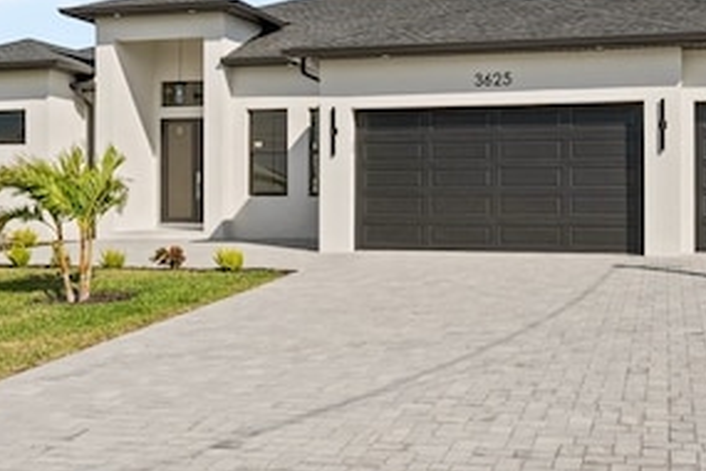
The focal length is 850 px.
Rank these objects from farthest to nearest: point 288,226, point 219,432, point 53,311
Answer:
1. point 288,226
2. point 53,311
3. point 219,432

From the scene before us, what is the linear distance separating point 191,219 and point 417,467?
19473mm

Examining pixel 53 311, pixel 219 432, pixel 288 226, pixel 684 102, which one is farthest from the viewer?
pixel 288 226

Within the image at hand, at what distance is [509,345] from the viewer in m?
8.56

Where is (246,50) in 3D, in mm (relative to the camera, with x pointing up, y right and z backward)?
(4621, -2634, -20953)

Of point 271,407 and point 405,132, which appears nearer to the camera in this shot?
point 271,407

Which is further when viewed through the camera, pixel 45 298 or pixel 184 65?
pixel 184 65

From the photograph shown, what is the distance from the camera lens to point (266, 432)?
6.02 m

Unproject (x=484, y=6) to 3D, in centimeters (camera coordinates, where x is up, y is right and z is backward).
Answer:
(573, 329, -2055)

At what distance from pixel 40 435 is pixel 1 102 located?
19.5 meters

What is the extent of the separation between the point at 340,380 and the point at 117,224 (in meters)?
16.8

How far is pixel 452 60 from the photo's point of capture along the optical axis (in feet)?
55.5

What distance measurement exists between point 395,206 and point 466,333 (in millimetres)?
8491

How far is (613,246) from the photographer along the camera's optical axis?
16.3 m

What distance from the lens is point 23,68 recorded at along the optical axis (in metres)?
23.0

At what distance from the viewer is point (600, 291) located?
11867 mm

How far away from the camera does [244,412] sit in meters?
6.53

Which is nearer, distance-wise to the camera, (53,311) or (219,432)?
(219,432)

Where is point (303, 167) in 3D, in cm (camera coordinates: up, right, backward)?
(171, -120, -2088)

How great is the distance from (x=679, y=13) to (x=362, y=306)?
34.1ft

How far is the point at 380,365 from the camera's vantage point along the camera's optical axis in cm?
787

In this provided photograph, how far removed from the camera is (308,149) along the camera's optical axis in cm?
2075

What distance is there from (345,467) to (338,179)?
41.7 feet
